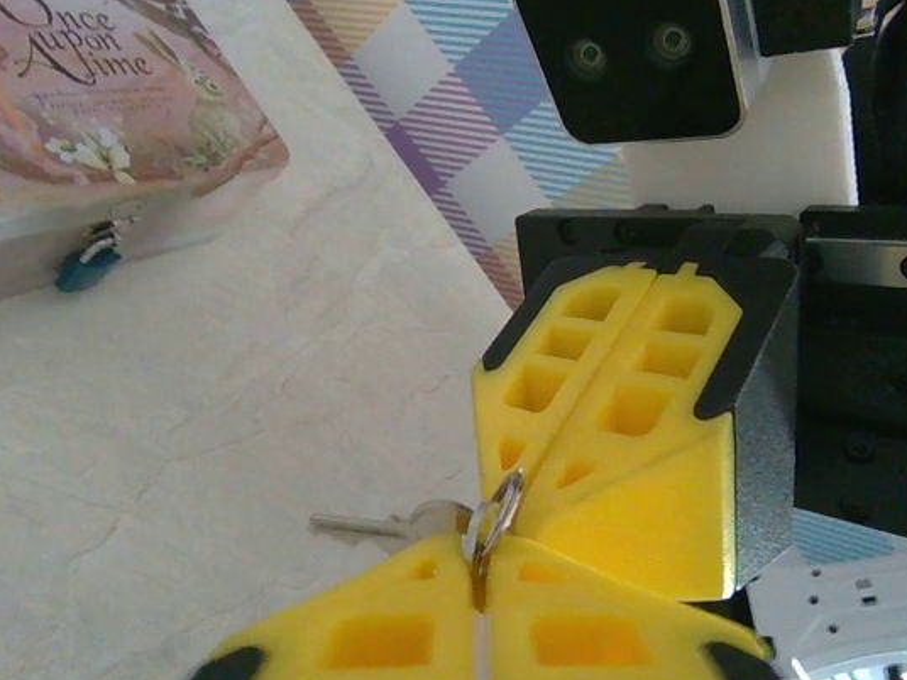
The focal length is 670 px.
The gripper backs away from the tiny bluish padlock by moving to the right.
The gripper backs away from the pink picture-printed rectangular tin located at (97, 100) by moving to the right.
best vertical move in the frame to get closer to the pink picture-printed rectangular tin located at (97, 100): up
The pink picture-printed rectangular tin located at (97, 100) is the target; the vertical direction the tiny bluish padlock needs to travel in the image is up.
